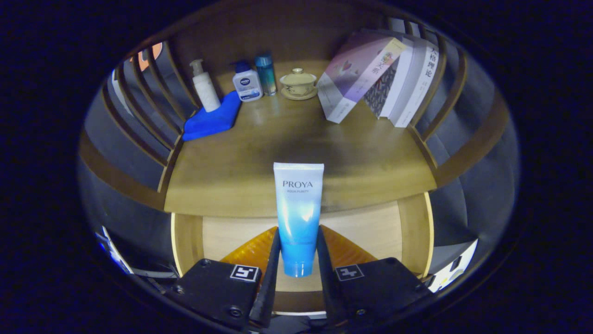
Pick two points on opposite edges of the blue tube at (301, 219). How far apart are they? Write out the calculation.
Actual size ≈ 3.5 cm
Edges: (277, 219), (319, 220)
Size in pixels = √((319 − 277)² + (220 − 219)²) = 42 px
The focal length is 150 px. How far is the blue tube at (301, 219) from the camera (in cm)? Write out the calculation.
Depth = focal length × actual size / size in pixels = 150 × 3.5 / 42 = 12.5 cm
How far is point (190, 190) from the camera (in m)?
0.212
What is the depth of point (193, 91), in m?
0.275
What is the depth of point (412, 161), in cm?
21.7
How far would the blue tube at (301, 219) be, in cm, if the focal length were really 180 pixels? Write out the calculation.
Depth = focal length × actual size / size in pixels = 180 × 3.5 / 42 = 15.0 cm
